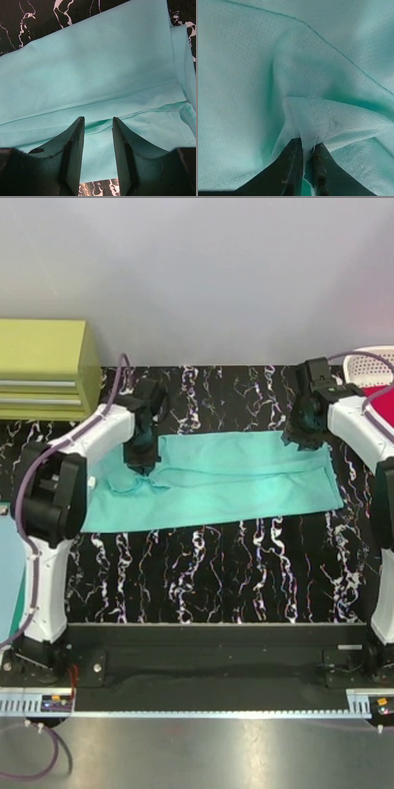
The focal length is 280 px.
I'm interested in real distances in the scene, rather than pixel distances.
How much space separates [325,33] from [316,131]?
1.98 inches

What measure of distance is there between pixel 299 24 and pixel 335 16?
1.7cm

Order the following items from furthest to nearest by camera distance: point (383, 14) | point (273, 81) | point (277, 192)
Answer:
point (273, 81)
point (383, 14)
point (277, 192)

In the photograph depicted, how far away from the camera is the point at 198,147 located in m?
0.168

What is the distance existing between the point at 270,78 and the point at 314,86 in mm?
23

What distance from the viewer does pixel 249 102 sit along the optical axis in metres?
0.154

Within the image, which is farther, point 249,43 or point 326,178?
point 249,43

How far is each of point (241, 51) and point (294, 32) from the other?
2.8 cm

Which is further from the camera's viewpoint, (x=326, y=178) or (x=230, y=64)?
(x=230, y=64)

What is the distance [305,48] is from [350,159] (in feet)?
0.239

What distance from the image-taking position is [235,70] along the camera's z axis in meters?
0.146

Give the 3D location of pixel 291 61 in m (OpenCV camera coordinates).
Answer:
(-0.002, -0.018, 0.141)

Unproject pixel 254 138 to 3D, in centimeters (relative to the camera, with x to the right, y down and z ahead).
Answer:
(-2.4, 2.3, 16.4)

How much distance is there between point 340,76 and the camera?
0.142m

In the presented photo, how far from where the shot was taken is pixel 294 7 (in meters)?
0.130

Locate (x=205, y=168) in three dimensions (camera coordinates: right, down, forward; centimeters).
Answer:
(-5.6, 4.4, 17.6)

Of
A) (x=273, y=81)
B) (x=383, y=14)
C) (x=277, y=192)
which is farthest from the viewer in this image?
(x=273, y=81)

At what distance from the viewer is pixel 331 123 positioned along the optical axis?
5.88 inches

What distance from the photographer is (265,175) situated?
0.093 meters

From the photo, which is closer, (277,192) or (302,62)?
(277,192)

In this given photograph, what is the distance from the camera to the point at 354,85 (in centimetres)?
14.3

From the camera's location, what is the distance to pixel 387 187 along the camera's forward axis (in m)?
0.175

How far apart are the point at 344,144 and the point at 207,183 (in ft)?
0.304
